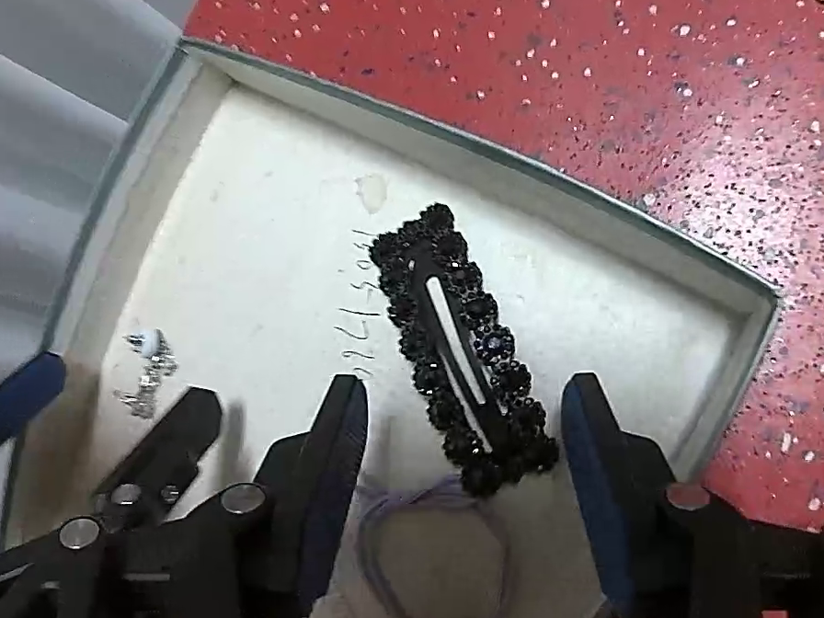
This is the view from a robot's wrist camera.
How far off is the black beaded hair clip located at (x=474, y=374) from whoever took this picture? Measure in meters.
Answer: About 0.145 m
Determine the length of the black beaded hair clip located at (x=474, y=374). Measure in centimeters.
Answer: About 7.7 cm
